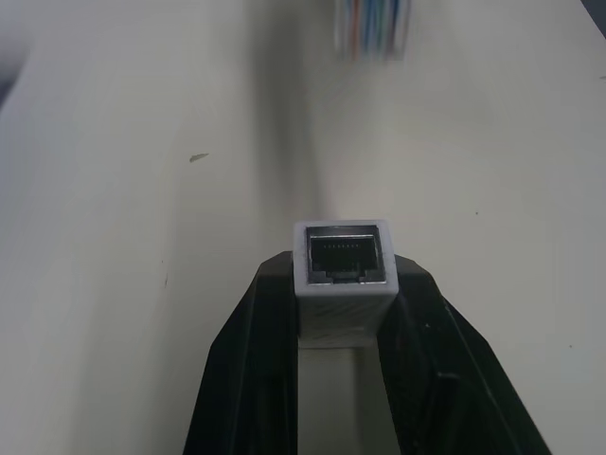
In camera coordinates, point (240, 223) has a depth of 11.8 centimeters.
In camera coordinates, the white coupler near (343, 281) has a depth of 7.3 centimeters.
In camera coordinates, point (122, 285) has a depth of 10.8 centimeters.
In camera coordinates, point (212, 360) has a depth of 6.3 centimeters.
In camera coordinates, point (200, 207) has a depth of 12.1 centimeters.
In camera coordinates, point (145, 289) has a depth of 10.8 centimeters.
